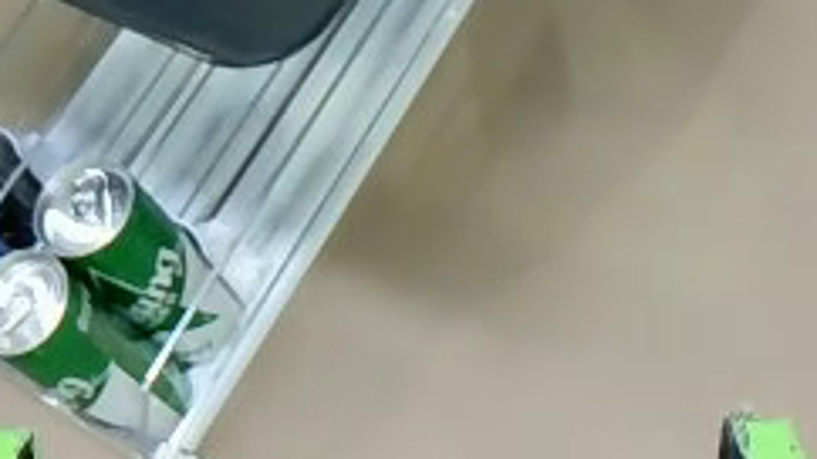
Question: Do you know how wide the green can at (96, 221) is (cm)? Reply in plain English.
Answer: A grasp on the green can at (96, 221) requires a jaw opening of about 5.0 centimeters.

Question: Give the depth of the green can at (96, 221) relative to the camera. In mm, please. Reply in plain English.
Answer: The estimated depth of the green can at (96, 221) from the camera is 536 millimeters.

